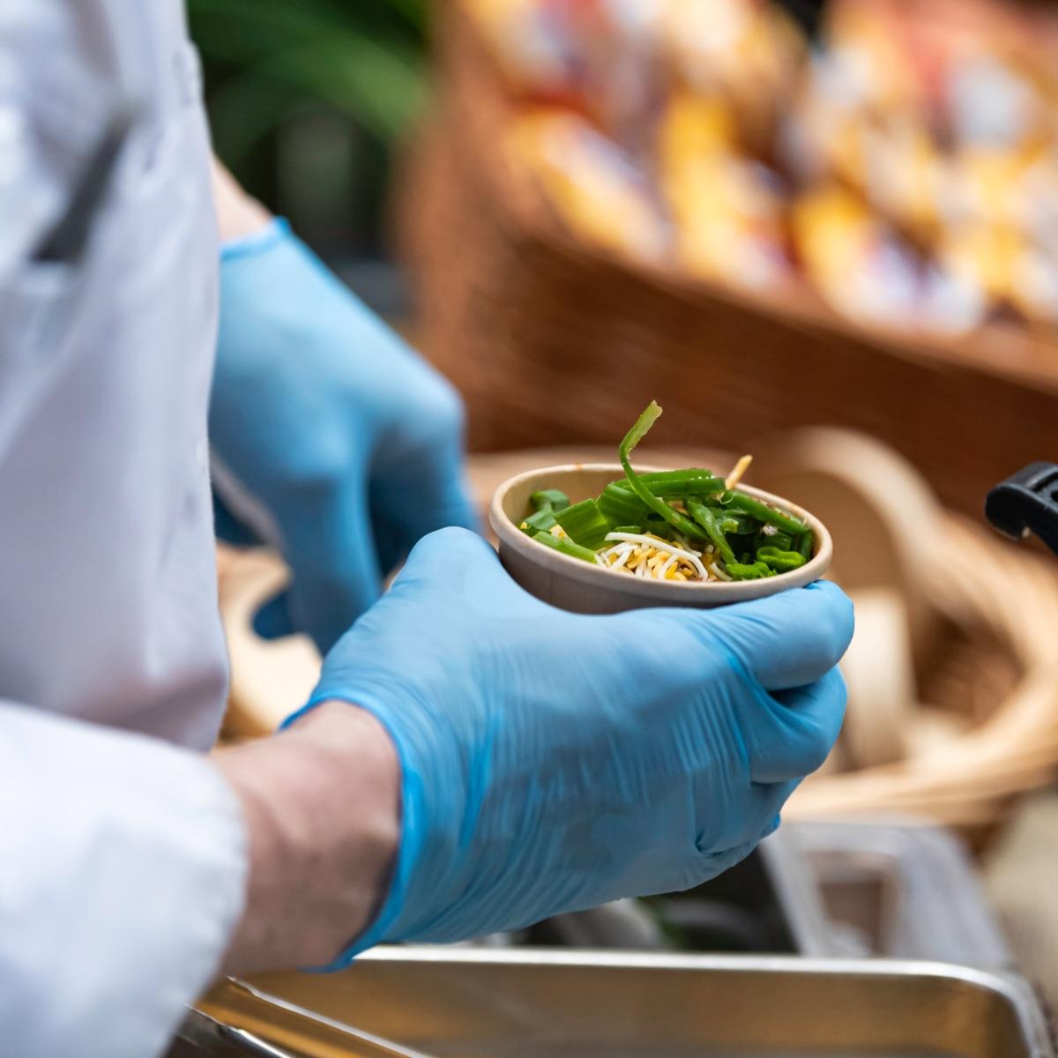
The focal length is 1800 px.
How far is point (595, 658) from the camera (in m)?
0.501
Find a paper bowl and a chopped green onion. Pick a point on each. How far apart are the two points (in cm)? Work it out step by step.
Paper bowl: at (607, 583), depth ≈ 49.5 cm
Chopped green onion: at (640, 486), depth ≈ 50.7 cm
Gap across the image ≈ 2.9 cm
Depth gap = 50.7 - 49.5 = 1.2 cm
Straight-line distance = sqrt(gap across the image^2 + depth gap^2) = sqrt(2.9^2 + 1.2^2) = 3.1 cm
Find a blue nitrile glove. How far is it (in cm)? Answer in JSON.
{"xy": [580, 736], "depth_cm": 50.4}
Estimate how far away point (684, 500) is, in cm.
51.2
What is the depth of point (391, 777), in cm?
48.1
